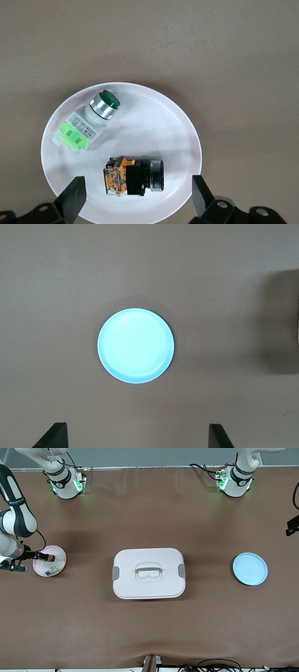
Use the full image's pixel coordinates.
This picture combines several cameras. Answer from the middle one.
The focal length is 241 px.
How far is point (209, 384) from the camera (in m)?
0.618
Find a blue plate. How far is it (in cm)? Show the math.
Pixel: (135, 346)
Opposite edges: (97, 345), (174, 345)
Apparent size = 174 - 97 = 77 px
Actual size ≈ 18.8 cm
Distance from the camera = focal length × actual size / apparent size = 241 × 18.8 / 77 = 58.8 cm
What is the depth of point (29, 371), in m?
0.614
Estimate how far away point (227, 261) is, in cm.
56.3
